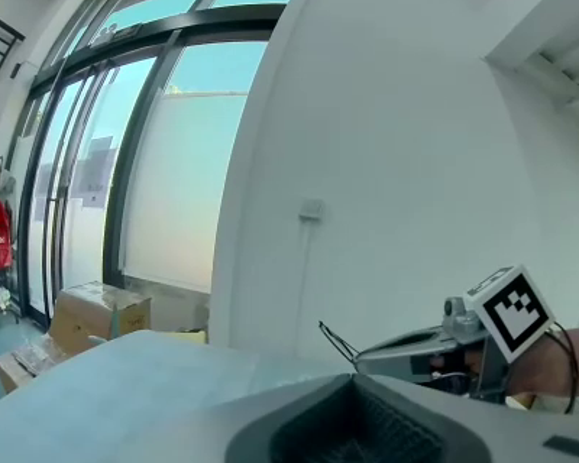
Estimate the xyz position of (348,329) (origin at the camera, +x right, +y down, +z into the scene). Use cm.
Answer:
(23.5, 41.4, 83.9)

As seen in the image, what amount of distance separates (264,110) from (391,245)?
82.1 centimetres

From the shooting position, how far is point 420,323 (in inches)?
30.74

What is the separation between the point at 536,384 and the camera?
87 millimetres

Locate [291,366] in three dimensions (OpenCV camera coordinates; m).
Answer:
(-0.011, 0.381, 0.557)

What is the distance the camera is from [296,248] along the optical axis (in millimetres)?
906

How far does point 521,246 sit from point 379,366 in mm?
1201

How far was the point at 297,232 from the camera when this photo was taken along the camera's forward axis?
2.989 ft

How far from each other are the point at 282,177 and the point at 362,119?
17.10 inches

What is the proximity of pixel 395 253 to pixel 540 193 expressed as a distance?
0.966m

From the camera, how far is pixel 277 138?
0.962 metres

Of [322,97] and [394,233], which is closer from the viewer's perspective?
[394,233]

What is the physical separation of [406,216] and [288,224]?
495 mm

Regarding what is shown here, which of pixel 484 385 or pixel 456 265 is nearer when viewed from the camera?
pixel 484 385

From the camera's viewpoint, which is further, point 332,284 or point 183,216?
point 183,216

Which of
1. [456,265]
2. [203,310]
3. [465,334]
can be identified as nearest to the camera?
[465,334]

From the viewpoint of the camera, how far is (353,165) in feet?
2.931

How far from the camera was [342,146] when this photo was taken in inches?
35.78

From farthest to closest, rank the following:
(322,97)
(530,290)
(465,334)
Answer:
1. (322,97)
2. (465,334)
3. (530,290)

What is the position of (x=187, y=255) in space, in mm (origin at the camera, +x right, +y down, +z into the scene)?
(-646, 135, 1387)

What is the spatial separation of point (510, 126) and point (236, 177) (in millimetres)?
1422

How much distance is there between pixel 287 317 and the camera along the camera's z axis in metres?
0.889

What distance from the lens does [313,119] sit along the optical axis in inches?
37.09
